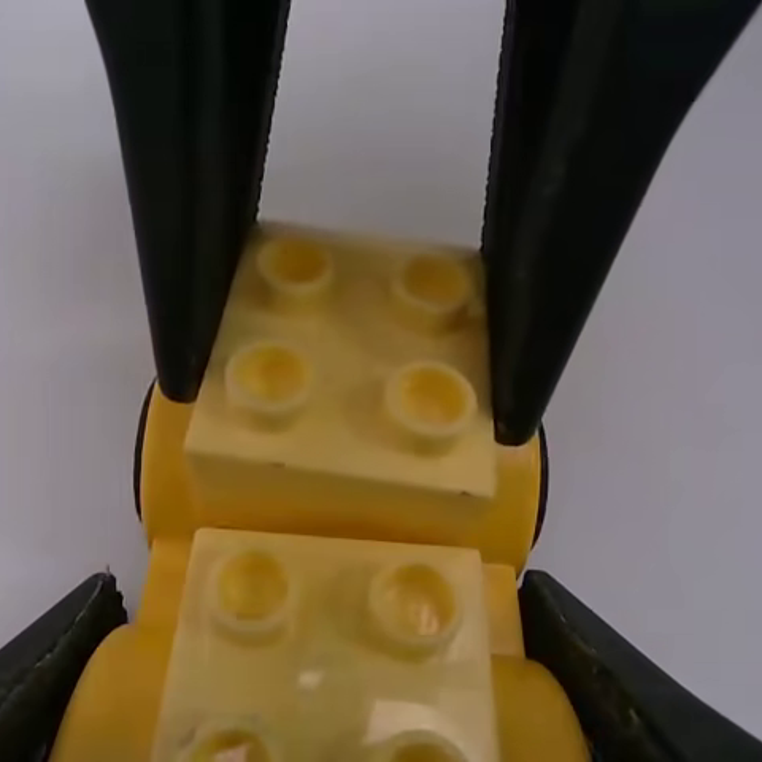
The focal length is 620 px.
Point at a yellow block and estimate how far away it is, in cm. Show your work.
Position in the image: (321, 650)
Edge pixels: (173, 645), (488, 645)
Apparent size = 488 − 173 = 315 px
Actual size ≈ 3.0 cm
Distance from the camera = focal length × actual size ÷ apparent size = 620 × 3.0 ÷ 315 = 5.9 cm
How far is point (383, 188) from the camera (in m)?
0.169
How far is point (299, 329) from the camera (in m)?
0.070
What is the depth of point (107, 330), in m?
0.138
